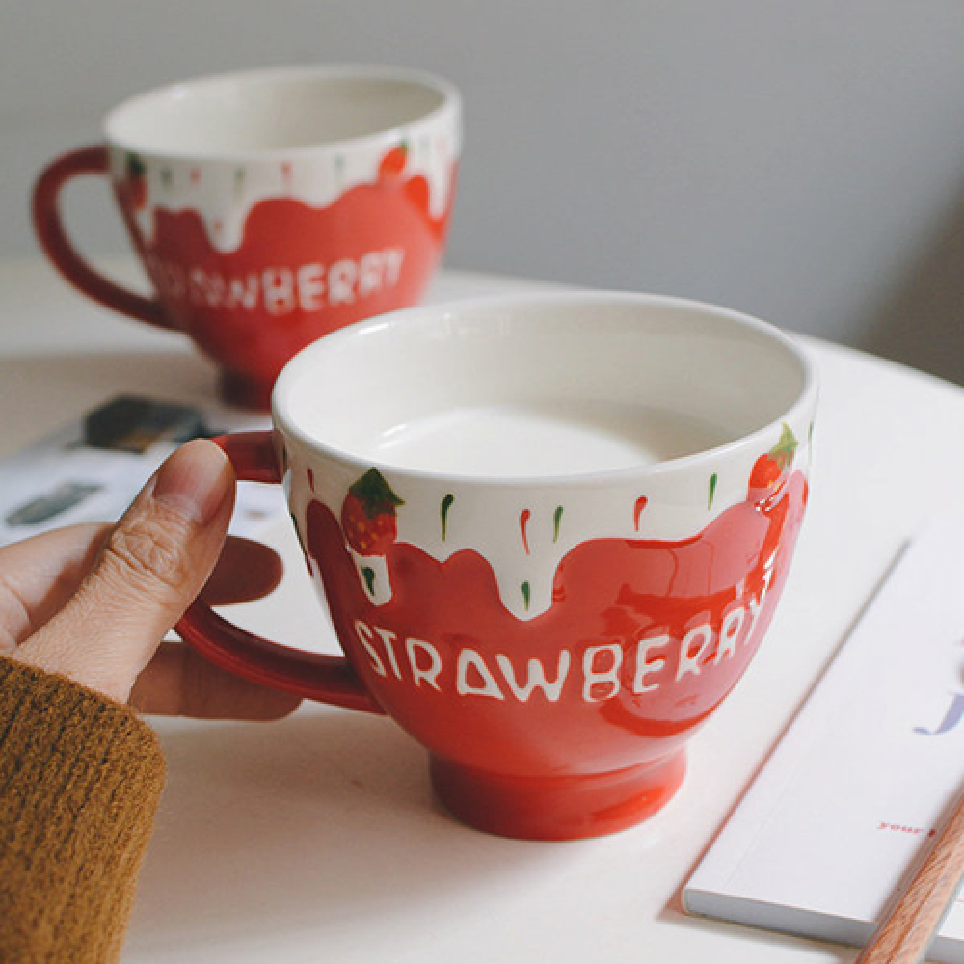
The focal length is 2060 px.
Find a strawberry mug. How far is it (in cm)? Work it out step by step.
Pixel: (538, 540)
Edges: (295, 691), (810, 367)
Size in pixels = √((810 − 295)² + (691 − 367)²) = 608 px
True size ≈ 12.8 cm
Distance from the camera = focal length × true size ÷ size in pixels = 2060 × 12.8 ÷ 608 = 43.4 cm
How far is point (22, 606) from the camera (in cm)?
48.0
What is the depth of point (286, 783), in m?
0.482
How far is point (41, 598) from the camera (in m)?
0.482
